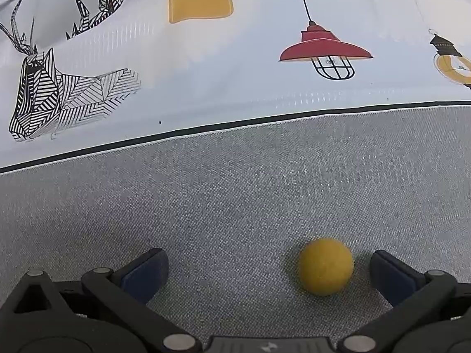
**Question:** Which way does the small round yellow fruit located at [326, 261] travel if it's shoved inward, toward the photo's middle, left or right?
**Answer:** Left.

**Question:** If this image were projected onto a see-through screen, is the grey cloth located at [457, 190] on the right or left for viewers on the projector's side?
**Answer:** Right.

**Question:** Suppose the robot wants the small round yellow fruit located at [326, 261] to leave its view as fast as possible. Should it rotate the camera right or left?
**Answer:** Left.

